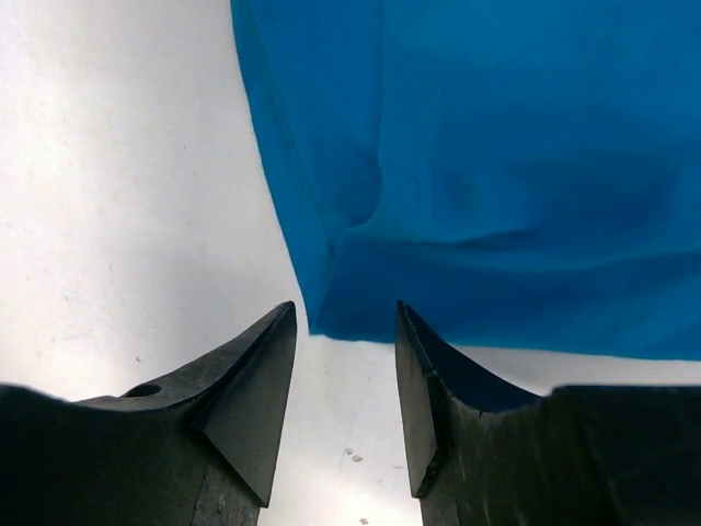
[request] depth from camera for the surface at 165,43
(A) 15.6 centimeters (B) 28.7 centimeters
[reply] A
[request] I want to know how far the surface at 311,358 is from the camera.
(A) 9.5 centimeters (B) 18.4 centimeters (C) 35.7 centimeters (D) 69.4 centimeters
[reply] B
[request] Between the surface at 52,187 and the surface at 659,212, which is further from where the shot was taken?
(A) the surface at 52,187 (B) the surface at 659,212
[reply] A
